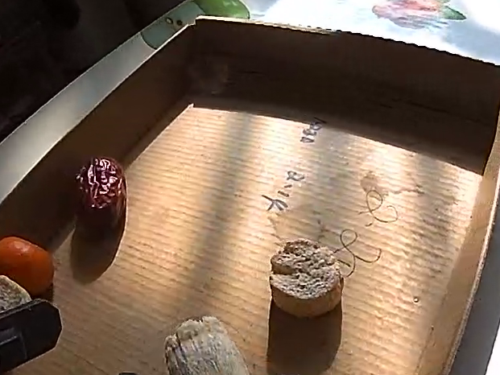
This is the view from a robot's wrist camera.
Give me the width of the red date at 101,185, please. 24 millimetres
